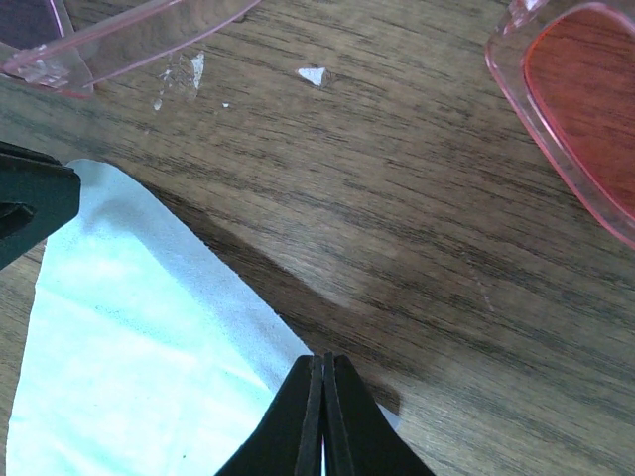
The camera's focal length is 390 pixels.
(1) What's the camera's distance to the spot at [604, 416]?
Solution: 10.4 cm.
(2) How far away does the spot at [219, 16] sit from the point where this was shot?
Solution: 11.6 cm.
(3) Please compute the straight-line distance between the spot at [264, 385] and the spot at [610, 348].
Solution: 10.0 cm.
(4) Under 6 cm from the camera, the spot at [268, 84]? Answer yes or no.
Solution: No.
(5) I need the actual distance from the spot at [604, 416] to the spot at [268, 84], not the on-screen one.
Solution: 13.3 cm.
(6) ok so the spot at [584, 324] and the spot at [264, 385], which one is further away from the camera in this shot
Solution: The spot at [264, 385].
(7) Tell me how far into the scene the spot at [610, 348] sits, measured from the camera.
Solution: 10.2 cm.
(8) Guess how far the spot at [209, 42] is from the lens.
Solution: 11.7 cm.
